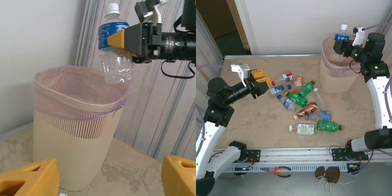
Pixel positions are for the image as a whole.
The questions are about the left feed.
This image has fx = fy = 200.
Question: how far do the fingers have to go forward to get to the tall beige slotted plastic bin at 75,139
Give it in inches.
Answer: Roughly 12.8in.

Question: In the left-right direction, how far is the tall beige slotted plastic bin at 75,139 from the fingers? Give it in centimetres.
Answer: Left 8.1cm.

